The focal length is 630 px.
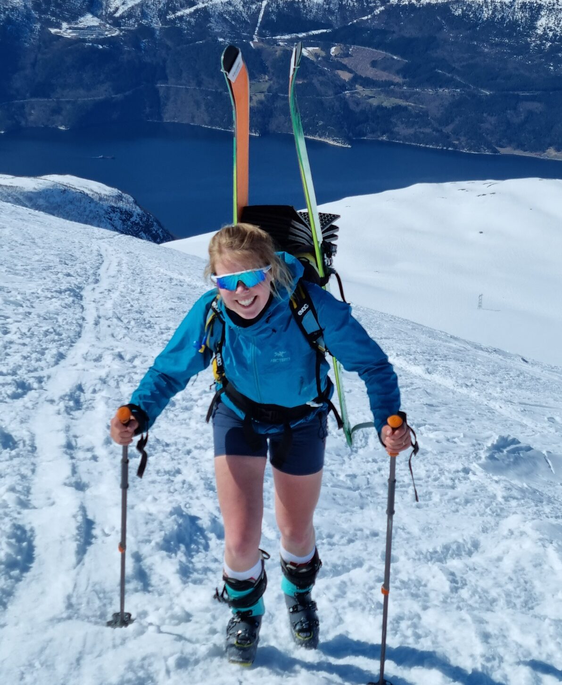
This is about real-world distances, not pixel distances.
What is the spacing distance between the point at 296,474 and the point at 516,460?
14.4 ft

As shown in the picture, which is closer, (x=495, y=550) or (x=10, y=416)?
(x=495, y=550)

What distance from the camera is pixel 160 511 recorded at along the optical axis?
171 inches

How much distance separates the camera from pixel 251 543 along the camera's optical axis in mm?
2877

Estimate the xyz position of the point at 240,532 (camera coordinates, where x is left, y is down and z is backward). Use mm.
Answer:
(185, 863, -2836)

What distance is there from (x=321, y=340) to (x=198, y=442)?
3.18 meters

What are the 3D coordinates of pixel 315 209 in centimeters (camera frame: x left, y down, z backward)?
(-20, -78, -366)

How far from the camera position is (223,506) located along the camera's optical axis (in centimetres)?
287

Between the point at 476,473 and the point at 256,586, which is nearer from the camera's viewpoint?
the point at 256,586

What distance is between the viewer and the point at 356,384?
8.80 meters

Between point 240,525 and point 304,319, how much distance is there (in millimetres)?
974

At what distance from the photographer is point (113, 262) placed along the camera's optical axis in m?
17.8

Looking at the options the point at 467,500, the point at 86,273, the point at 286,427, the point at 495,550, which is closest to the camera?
the point at 286,427

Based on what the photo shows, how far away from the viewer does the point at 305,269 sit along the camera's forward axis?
118 inches

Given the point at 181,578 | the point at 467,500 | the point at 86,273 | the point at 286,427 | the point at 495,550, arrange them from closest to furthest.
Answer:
1. the point at 286,427
2. the point at 181,578
3. the point at 495,550
4. the point at 467,500
5. the point at 86,273

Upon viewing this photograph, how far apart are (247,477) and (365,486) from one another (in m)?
2.72

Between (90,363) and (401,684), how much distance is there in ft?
18.8

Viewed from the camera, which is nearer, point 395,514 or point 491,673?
point 491,673

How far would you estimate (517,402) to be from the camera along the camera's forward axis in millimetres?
10523

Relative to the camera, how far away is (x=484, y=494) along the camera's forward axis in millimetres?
5391

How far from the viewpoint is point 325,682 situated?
293cm

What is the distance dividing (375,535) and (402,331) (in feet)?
41.2

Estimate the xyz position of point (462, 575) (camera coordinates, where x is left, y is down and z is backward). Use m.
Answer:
(-1.19, 1.53, -4.10)
